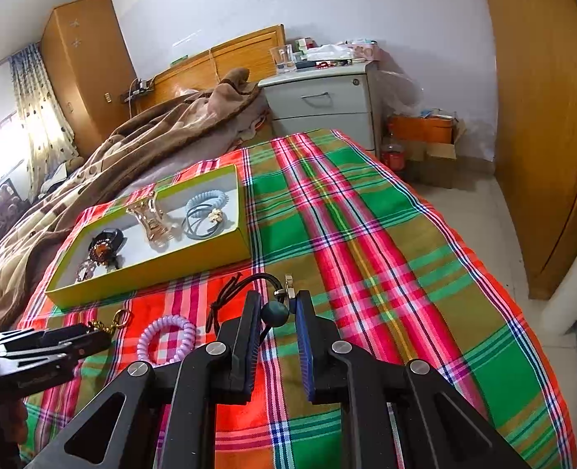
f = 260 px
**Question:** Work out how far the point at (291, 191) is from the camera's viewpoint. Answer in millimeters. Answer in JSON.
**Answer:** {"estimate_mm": 293}

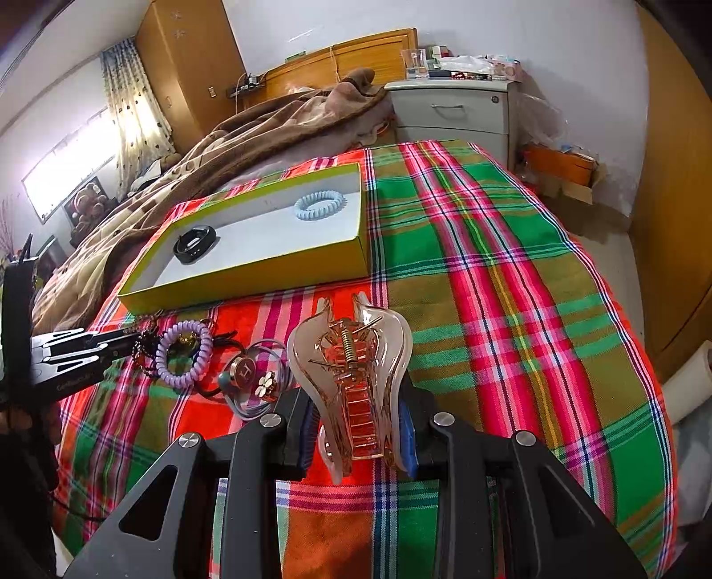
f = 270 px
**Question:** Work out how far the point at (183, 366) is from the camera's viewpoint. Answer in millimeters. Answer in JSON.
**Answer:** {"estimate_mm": 176}

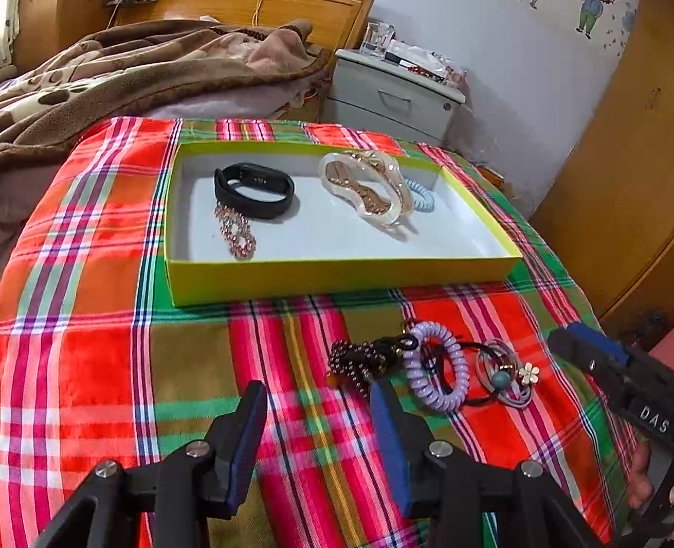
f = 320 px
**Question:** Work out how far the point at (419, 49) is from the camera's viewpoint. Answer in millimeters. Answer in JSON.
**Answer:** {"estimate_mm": 893}

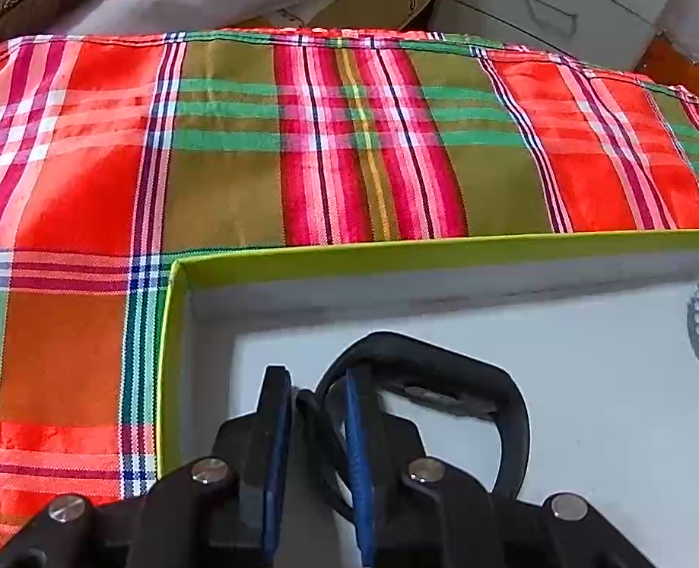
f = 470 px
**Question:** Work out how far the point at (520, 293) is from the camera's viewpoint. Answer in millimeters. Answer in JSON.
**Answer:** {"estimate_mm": 157}

